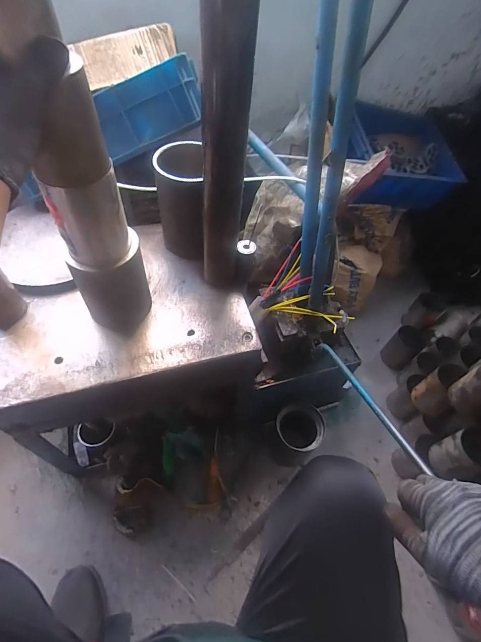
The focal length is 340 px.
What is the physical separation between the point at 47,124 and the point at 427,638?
1140 mm

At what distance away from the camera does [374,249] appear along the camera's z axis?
1.175 metres

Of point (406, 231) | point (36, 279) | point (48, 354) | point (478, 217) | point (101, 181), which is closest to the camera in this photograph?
point (101, 181)

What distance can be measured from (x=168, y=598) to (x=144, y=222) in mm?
844

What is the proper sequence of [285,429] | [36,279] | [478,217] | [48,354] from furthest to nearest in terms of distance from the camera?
[478,217] > [285,429] > [36,279] > [48,354]

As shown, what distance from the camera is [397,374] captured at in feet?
3.557

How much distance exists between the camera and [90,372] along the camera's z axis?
1.816 feet

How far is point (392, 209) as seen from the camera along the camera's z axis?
1.143 metres

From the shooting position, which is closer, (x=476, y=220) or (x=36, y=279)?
(x=36, y=279)

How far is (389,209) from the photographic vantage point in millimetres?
1125

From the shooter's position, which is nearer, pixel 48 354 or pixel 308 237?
pixel 48 354

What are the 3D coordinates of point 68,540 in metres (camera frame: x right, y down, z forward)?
(-0.397, 0.508, 0.774)

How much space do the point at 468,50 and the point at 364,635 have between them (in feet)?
5.203

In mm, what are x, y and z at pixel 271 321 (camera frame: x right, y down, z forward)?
(69, 1, 754)

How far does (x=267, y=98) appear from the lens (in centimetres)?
96.8

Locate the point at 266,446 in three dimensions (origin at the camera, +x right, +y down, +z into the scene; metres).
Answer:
(0.071, 0.342, 0.914)

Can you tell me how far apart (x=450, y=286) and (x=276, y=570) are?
4.018ft

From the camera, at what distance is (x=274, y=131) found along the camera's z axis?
3.689 feet

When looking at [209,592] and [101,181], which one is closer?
[101,181]

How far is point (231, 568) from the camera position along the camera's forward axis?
0.770 m

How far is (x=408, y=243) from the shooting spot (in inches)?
52.24

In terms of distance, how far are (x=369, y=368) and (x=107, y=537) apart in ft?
2.932

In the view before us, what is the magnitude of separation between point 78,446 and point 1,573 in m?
0.434
